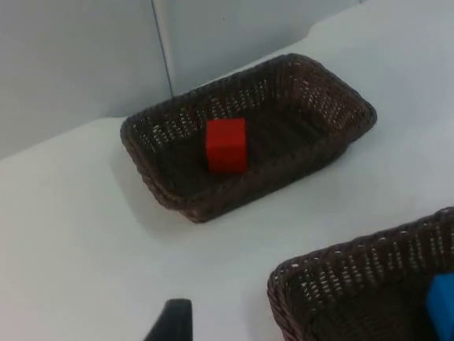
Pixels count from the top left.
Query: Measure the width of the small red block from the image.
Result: The small red block has a width of 48 millimeters.
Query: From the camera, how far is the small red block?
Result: Measured from the camera, the small red block is 597 millimeters away.
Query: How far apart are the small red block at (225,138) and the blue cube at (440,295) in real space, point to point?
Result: Taking depth into account, the small red block at (225,138) and the blue cube at (440,295) are 293 millimeters apart.
